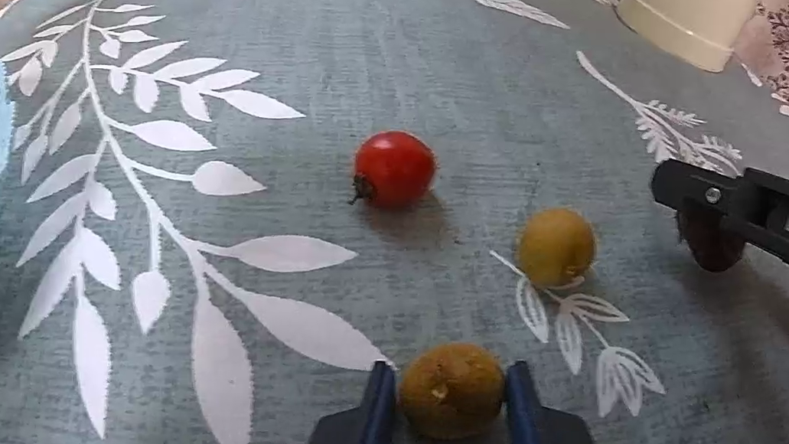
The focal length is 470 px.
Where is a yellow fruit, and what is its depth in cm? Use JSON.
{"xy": [557, 248], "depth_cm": 15.3}
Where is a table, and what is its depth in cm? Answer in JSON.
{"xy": [376, 26], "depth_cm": 25.8}
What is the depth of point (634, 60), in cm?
31.6
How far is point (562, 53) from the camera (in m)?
0.286
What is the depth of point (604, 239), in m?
0.187
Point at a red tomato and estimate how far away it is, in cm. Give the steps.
Pixel: (395, 169)
Opposite edges: (353, 168), (435, 173)
Span in the image = √((435 - 353)² + (173 - 168)²) = 82 px
True span ≈ 2.9 cm
Distance = focal length · true span / span in the image = 470 · 2.9 / 82 = 16.6 cm
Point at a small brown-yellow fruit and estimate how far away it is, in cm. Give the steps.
Pixel: (452, 405)
Opposite edges: (451, 343), (451, 440)
Span in the image = 440 - 343 = 97 px
True span ≈ 2.5 cm
Distance = focal length · true span / span in the image = 470 · 2.5 / 97 = 12.1 cm
